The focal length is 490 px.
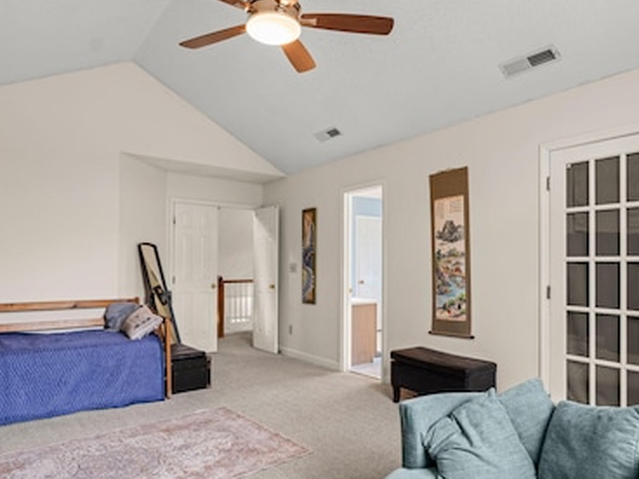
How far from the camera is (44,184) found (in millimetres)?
4997

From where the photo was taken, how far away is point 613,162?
10.6 ft

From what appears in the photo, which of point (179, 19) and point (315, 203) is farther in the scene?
point (315, 203)

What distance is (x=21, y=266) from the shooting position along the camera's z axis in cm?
486

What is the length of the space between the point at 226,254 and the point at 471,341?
575 cm

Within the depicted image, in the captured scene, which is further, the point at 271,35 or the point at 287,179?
the point at 287,179

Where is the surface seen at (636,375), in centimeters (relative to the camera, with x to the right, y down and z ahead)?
(208, 90, 309)

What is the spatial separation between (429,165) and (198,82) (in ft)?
8.39

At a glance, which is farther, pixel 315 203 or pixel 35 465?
pixel 315 203

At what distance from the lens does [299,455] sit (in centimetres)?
296

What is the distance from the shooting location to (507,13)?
9.91 ft

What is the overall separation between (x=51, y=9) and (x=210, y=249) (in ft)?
11.6

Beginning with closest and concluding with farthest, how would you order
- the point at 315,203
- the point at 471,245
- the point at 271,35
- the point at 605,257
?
the point at 271,35, the point at 605,257, the point at 471,245, the point at 315,203

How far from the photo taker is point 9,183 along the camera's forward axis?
4867 millimetres

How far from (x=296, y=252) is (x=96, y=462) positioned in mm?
3751

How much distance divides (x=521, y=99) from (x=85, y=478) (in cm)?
385

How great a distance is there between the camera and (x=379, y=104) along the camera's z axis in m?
4.37

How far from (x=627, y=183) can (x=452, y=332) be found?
1.79m

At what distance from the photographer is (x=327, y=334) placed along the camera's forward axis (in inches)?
222

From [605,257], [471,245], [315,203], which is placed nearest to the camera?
[605,257]

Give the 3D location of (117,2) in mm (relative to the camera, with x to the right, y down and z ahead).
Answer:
(-1557, -1820, 3874)

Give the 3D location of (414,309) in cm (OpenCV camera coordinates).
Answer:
(91, 68, 459)

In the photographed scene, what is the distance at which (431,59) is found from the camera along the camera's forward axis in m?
3.63
